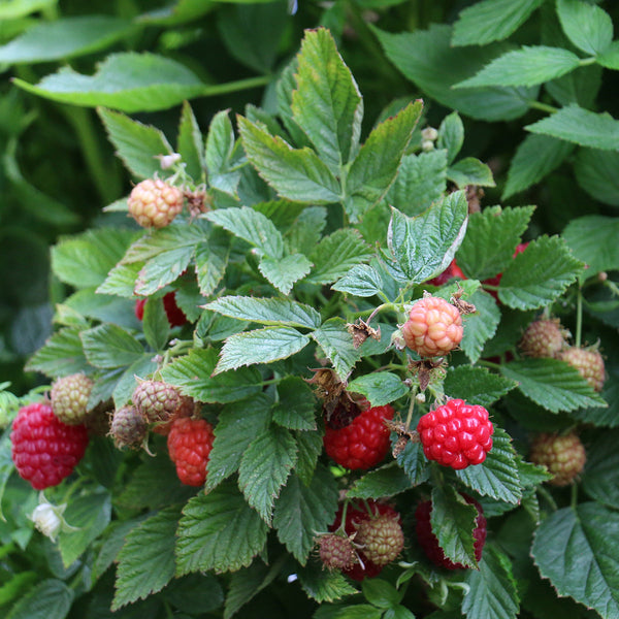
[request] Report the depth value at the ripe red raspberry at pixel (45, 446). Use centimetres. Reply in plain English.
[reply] Roughly 31.0 cm from the viewpoint.
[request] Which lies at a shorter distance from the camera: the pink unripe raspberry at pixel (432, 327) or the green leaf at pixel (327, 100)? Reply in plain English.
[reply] The pink unripe raspberry, by the look of it.
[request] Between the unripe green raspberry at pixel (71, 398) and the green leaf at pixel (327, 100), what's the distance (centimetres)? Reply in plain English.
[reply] The distance is about 11.3 cm.
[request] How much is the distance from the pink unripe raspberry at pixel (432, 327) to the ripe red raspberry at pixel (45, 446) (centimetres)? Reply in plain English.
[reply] ~13.2 cm
